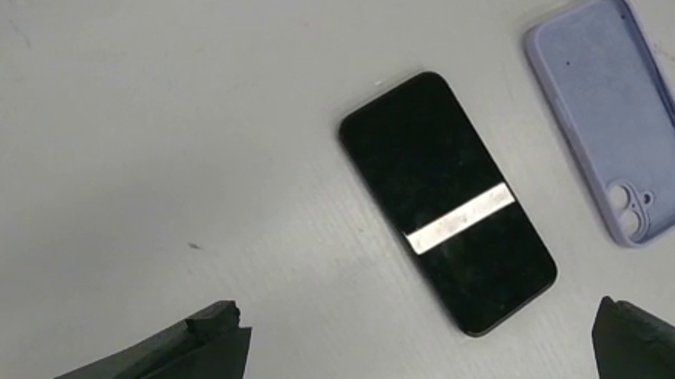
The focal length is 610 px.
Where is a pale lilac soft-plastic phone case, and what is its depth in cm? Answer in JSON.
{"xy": [594, 62], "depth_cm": 37.6}
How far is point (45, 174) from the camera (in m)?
0.301
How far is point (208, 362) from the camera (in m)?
0.123
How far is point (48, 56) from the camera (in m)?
0.301
